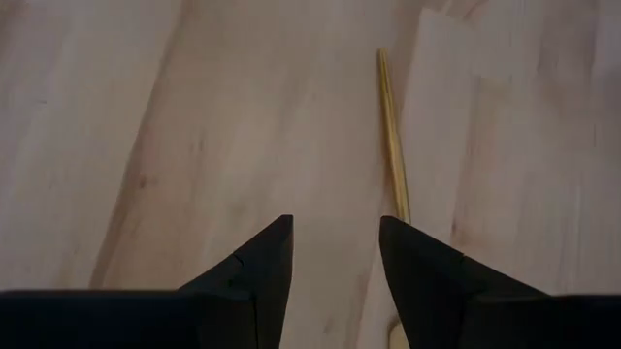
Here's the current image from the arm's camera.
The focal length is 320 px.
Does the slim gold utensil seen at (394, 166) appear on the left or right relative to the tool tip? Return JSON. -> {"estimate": "right"}
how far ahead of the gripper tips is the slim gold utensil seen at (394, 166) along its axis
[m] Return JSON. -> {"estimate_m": 0.083}
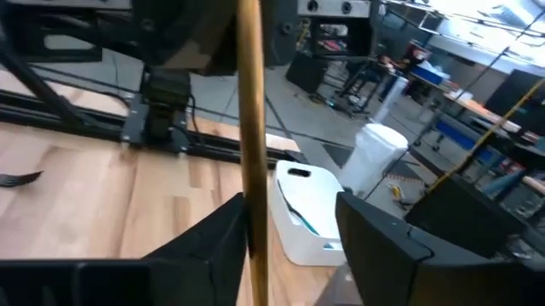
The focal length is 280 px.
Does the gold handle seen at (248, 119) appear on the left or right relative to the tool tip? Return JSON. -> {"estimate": "left"}
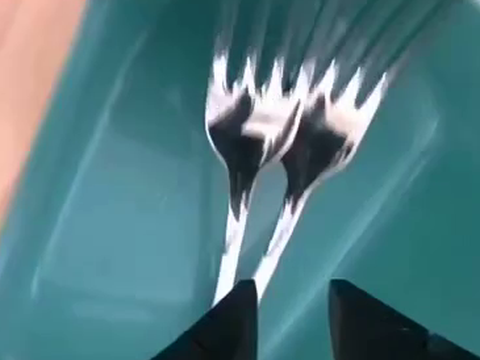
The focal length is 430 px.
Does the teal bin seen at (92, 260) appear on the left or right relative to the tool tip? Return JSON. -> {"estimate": "left"}
